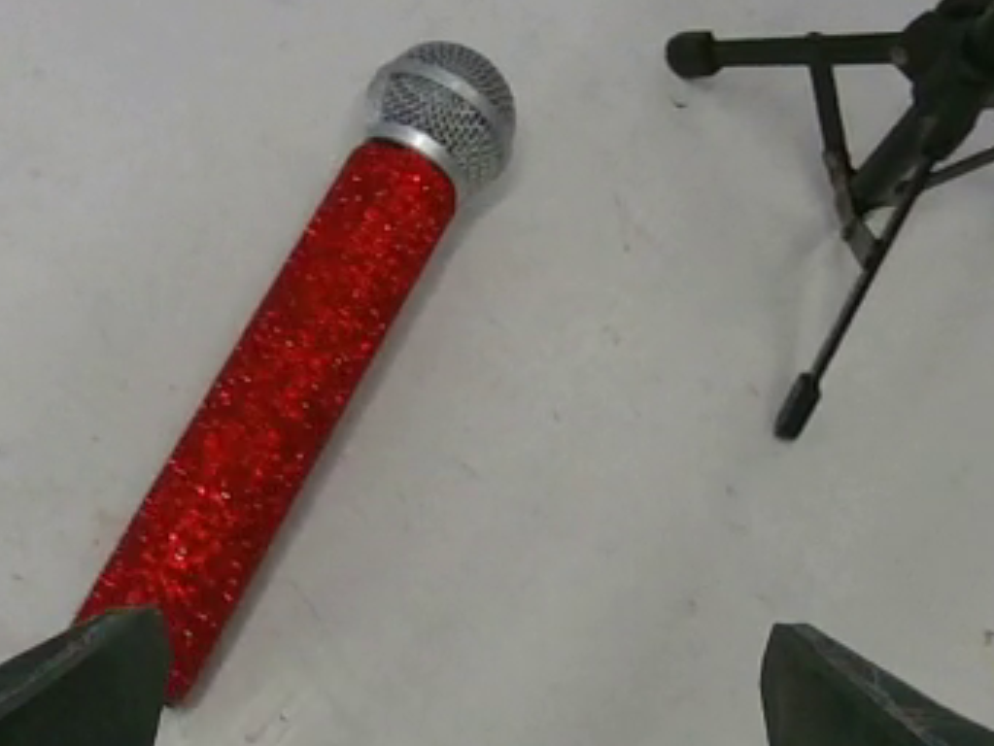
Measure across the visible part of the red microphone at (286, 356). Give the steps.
Real size ≈ 3.7 cm
Edge pixels: (244, 333), (353, 393)
Size in pixels = √((353 - 244)² + (393 - 333)²) = 124 px
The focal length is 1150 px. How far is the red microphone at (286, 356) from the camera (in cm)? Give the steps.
Depth = focal length · real size / size in pixels = 1150 · 3.7 / 124 = 34.3 cm
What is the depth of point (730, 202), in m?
0.422
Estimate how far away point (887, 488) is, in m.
0.399
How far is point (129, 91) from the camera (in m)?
0.398
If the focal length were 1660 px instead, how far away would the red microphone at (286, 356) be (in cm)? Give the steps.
Depth = focal length · real size / size in pixels = 1660 · 3.7 / 124 = 49.5 cm
